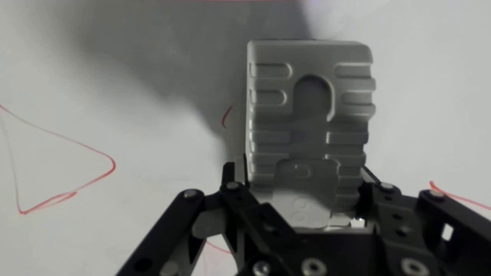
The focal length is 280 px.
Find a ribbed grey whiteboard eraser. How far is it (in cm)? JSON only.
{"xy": [311, 110], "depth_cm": 13.0}
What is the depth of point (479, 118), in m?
0.21
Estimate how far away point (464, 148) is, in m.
0.21
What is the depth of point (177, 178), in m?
0.22
